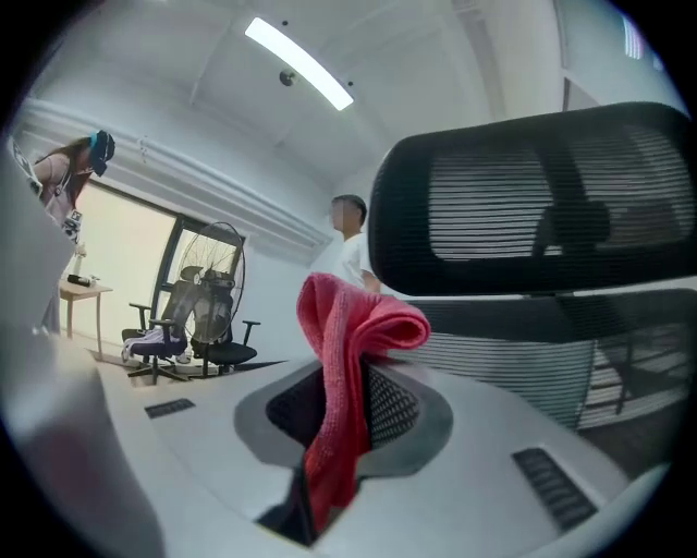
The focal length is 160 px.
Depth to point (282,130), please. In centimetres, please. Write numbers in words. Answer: One hundred eighty-six centimetres
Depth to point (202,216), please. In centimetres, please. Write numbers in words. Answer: One hundred fifty-six centimetres
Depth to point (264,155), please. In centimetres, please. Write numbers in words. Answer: One hundred ninety-seven centimetres
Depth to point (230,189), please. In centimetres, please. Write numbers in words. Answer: One hundred forty-one centimetres
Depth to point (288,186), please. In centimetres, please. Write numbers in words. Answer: Two hundred thirty centimetres
